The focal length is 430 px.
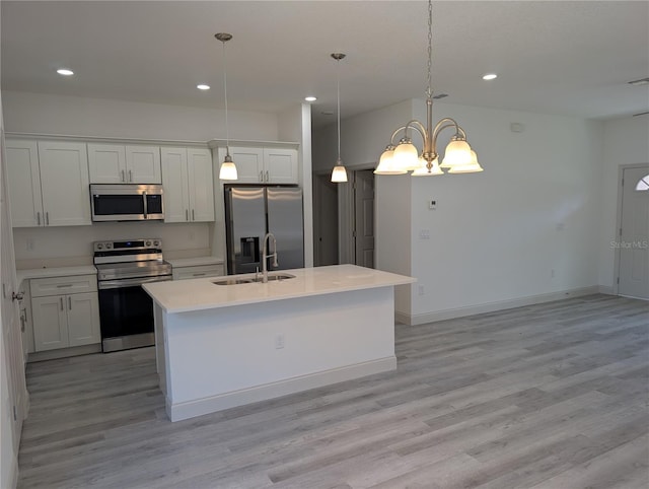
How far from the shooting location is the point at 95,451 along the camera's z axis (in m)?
2.72

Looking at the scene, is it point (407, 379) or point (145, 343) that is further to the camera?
point (145, 343)

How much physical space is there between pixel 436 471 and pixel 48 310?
3.93 metres

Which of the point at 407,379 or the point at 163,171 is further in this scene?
the point at 163,171

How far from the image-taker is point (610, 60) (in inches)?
153

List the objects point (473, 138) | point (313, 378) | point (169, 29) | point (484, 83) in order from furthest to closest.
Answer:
point (473, 138) → point (484, 83) → point (313, 378) → point (169, 29)

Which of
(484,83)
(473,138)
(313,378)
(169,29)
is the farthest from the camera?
(473,138)

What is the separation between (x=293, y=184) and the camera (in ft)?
18.0

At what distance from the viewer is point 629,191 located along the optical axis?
269 inches

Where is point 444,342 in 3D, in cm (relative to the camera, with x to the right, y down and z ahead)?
(133, 108, 477)

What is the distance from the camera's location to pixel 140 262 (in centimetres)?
496

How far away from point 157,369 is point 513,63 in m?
4.18

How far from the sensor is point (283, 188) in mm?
5219

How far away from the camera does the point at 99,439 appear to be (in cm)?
287

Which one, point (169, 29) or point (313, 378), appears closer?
point (169, 29)

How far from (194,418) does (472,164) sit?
258 cm

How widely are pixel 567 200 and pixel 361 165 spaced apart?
11.1 feet

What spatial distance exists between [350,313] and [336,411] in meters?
0.87

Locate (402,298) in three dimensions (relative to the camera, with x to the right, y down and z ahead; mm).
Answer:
(1002, 701, 5570)

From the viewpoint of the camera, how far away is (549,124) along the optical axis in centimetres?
642

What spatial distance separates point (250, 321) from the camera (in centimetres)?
336

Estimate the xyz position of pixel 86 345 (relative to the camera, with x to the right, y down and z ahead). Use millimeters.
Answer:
(-2508, 1064, 4547)

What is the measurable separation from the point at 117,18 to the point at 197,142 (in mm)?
2364
